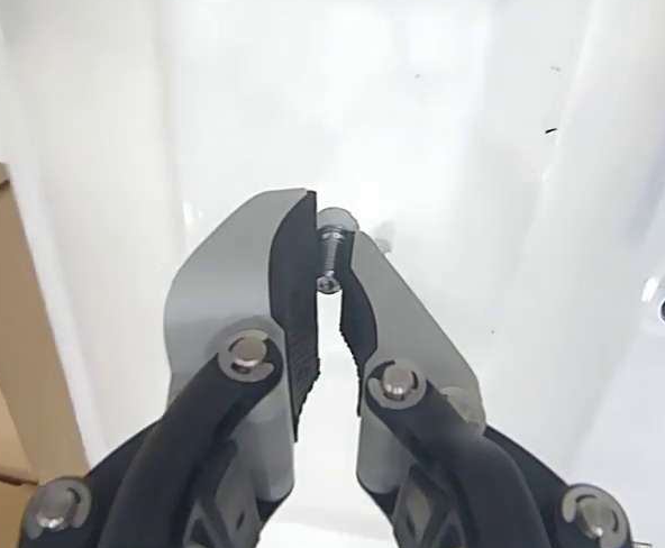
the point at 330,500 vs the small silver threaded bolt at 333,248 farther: the point at 330,500
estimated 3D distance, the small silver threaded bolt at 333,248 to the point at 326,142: 0.127 meters
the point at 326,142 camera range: 0.241 meters
